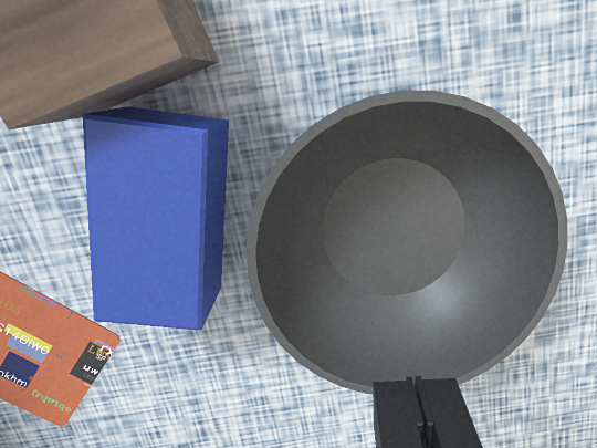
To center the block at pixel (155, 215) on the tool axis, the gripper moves 72 mm to the left and 37 mm up.
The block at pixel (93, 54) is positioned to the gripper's left.
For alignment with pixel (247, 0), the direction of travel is left.
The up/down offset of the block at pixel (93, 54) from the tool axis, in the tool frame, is 81 mm up.
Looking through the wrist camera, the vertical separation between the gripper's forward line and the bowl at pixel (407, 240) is 15 mm up.
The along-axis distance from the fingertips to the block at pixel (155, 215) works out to 40 mm.
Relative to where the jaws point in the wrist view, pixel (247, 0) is 97 mm up.
